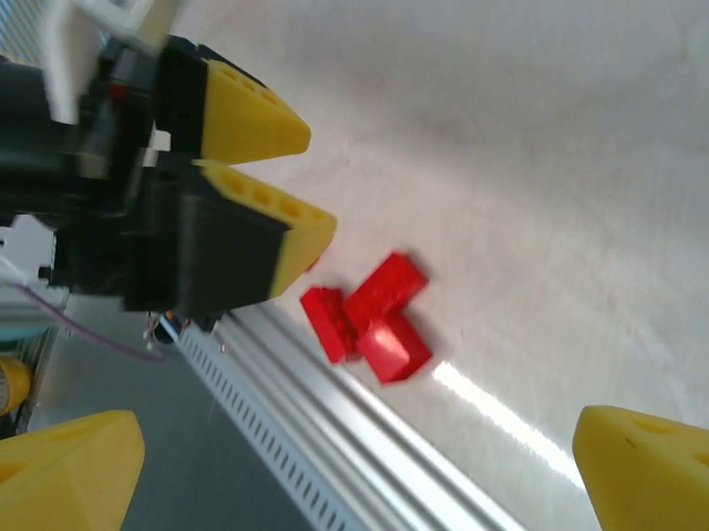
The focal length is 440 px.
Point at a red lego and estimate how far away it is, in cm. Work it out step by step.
Position in the image: (392, 347)
Edges: (375, 321), (411, 374)
Span in the image = √((411 - 375)² + (374 - 321)²) = 64 px
Physical span ≈ 4.4 cm
Depth = focal length · physical span / span in the image = 440 · 4.4 / 64 = 30.3 cm
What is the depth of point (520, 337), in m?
0.28
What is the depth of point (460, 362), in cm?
30.0
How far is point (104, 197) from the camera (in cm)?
15.1
